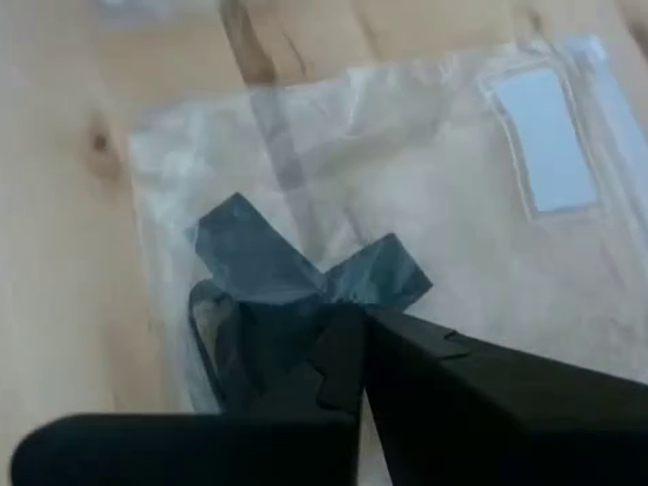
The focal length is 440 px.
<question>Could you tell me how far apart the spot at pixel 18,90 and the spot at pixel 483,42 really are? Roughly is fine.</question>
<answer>Approx. 0.16 meters</answer>
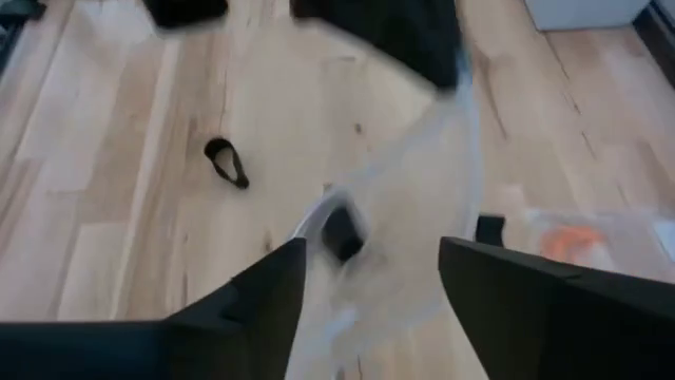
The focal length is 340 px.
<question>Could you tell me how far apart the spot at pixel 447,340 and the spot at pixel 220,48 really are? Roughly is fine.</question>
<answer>Approx. 0.38 meters</answer>
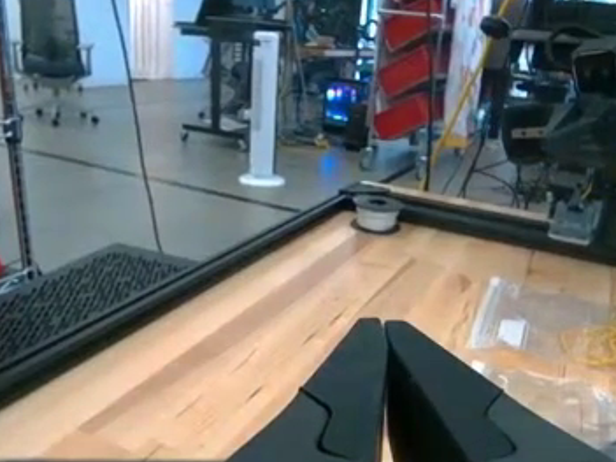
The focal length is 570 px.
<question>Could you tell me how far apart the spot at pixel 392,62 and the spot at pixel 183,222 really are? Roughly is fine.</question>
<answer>Approx. 1.90 meters</answer>
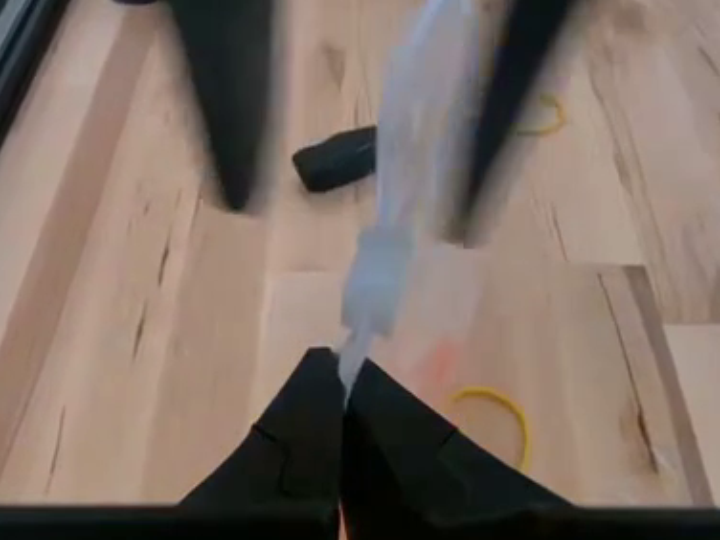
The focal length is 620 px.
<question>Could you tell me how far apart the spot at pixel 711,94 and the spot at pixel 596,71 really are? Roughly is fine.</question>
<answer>Approx. 0.06 meters</answer>
